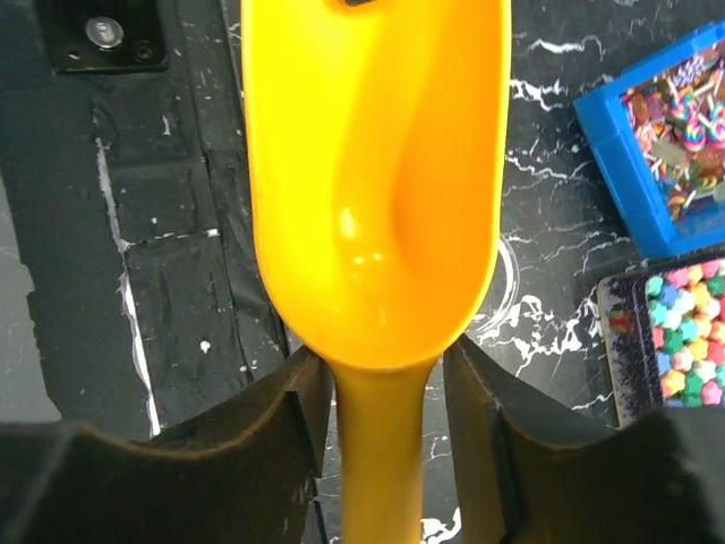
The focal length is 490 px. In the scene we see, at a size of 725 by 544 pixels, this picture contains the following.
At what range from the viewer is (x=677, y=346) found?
434 millimetres

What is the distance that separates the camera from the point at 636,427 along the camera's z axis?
41 millimetres

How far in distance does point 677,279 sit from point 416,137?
0.424 m

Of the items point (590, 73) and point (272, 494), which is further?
point (590, 73)

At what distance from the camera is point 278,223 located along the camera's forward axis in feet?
0.394

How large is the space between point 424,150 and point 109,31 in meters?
0.304

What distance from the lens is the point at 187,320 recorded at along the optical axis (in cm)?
34.0

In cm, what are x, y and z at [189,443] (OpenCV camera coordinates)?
(-2.3, 2.3, 6.8)

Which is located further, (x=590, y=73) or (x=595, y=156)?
(x=590, y=73)

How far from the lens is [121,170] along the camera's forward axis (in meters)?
0.333

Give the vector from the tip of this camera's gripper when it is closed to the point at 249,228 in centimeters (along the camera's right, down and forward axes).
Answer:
(-8.9, -5.2, 21.2)

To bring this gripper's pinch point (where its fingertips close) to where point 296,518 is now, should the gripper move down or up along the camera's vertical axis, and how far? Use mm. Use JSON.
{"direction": "down", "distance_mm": 35}

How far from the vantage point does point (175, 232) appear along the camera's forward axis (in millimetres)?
341

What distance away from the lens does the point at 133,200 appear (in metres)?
0.334

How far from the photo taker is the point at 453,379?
0.413ft

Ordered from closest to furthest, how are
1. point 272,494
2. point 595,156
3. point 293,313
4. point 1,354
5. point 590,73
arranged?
1. point 272,494
2. point 293,313
3. point 1,354
4. point 595,156
5. point 590,73

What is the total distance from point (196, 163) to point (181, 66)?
6.8 cm

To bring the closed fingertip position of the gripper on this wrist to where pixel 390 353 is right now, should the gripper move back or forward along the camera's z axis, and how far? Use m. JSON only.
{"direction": "back", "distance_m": 0.028}

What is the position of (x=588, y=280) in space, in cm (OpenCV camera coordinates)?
(20.5, 0.8, 43.2)

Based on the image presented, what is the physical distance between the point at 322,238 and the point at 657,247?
14.81 inches

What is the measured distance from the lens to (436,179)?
0.404ft

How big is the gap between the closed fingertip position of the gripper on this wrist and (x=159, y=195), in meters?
0.249

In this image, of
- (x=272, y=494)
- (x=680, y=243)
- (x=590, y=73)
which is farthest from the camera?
(x=590, y=73)

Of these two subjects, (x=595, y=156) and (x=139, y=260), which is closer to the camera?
(x=139, y=260)

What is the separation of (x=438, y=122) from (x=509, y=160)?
0.319m

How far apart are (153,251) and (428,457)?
9.96 inches

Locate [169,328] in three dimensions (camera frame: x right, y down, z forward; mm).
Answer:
(-128, 38, 336)
